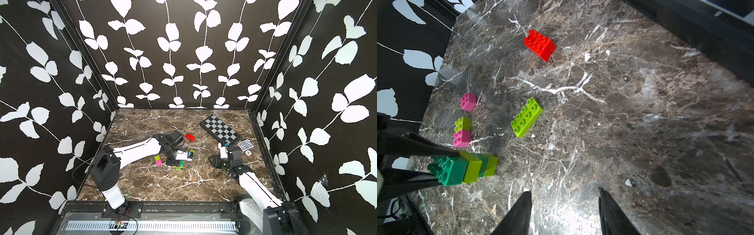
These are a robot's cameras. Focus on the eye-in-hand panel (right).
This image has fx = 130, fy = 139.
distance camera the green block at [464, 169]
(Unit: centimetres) 19 cm.
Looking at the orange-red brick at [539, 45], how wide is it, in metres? 0.03 m.
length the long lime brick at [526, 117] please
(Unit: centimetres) 6 cm.
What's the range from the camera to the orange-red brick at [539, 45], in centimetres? 23 cm.
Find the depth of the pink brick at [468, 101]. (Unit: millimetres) 331 mm.
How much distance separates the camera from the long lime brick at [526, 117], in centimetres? 22 cm.
